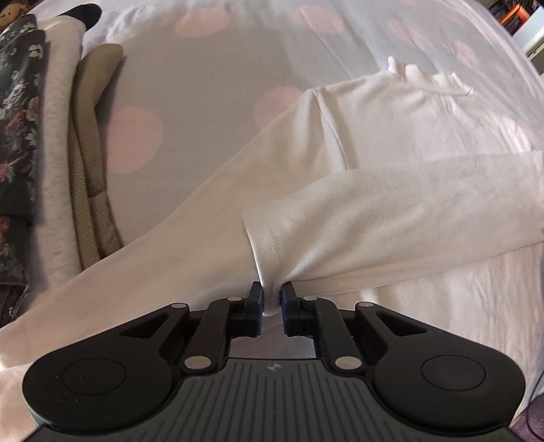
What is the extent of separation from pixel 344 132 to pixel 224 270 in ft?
0.505

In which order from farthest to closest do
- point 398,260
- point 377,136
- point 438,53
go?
point 438,53 > point 377,136 > point 398,260

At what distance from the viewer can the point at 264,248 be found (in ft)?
0.540

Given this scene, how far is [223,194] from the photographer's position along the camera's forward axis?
0.194 metres

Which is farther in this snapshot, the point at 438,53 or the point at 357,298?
the point at 438,53

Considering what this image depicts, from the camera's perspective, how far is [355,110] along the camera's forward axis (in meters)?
0.221

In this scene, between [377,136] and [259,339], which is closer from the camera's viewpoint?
[259,339]

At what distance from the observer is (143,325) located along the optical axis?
0.078 m

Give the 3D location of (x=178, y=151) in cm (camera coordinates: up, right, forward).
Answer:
(5.8, -7.8, 20.0)

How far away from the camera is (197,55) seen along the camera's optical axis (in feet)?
0.735

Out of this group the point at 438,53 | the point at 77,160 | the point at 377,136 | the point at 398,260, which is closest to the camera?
the point at 77,160

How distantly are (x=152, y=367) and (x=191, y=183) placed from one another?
16.1cm

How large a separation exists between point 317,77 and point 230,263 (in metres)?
0.203

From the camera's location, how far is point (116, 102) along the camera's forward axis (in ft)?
0.665

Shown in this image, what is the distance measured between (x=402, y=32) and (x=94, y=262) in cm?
47.7

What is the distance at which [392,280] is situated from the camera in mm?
191

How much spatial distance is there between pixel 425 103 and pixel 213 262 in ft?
0.924

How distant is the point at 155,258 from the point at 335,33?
1.059 feet

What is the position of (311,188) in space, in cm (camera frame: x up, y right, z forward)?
(2.5, 3.0, 19.3)

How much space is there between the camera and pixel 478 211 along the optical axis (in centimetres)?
21.6

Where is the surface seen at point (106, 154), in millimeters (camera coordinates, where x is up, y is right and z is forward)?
(61, -150, 191)

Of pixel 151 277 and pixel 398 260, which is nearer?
pixel 151 277

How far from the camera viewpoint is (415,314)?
190 millimetres
